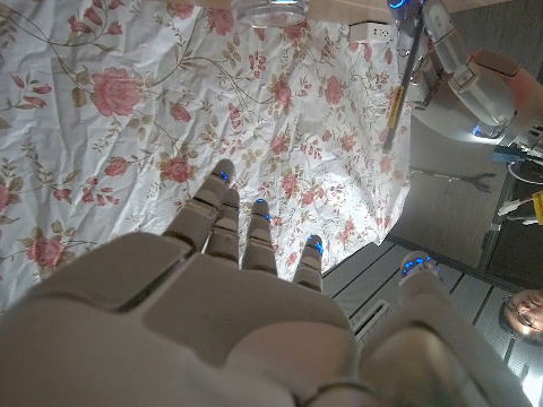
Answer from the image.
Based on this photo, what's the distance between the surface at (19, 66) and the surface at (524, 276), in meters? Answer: The distance is about 2.630 m.
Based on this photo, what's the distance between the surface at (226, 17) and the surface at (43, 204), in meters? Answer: The distance is about 0.496 m.
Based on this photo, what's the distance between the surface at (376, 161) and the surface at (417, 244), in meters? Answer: The distance is about 1.557 m.
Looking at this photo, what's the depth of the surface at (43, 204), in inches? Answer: 18.9 in, roughly.
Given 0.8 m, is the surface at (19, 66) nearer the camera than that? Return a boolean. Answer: true
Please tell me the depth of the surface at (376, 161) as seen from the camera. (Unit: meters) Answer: Depth: 1.052 m.
